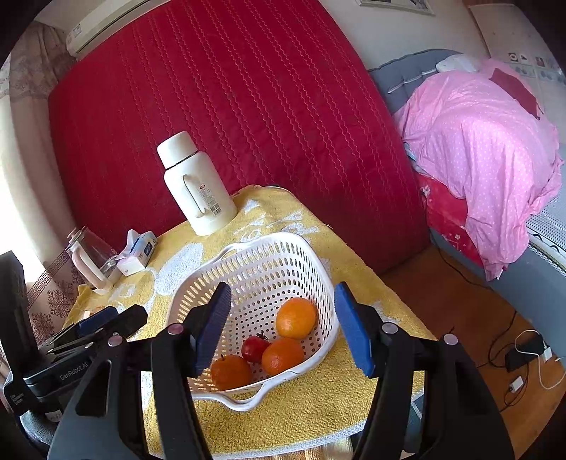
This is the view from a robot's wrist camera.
Query: Estimate how far from the lens the surface at 231,158 is.
Result: 862 millimetres.
Query: Find the distance between the red tomato at 255,349 and the camera.
Result: 187 millimetres.
Query: Tell me the distance from the viewpoint to the white basket at 283,244.
Result: 242 millimetres.
